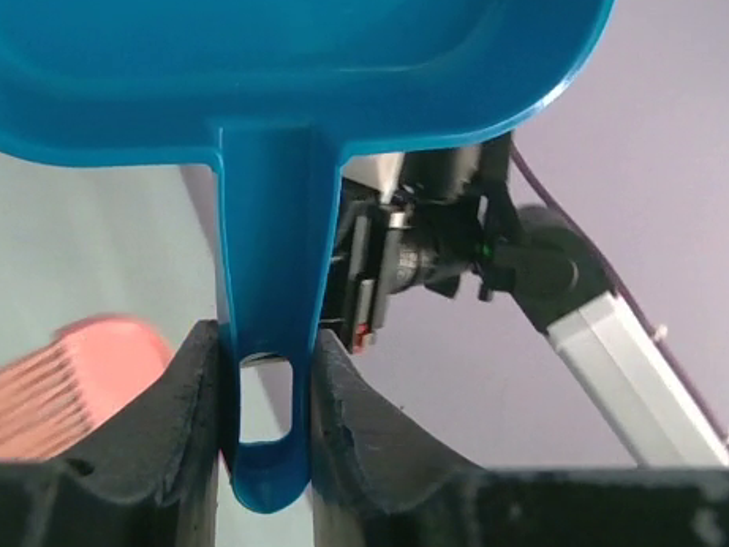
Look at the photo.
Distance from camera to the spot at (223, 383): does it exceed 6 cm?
yes
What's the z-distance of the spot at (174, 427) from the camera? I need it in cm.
Close to 8.5 cm.
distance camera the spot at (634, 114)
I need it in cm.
The depth is 92.2 cm.
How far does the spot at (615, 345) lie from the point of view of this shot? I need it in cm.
Roughly 46.5 cm.
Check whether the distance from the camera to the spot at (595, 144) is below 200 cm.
yes
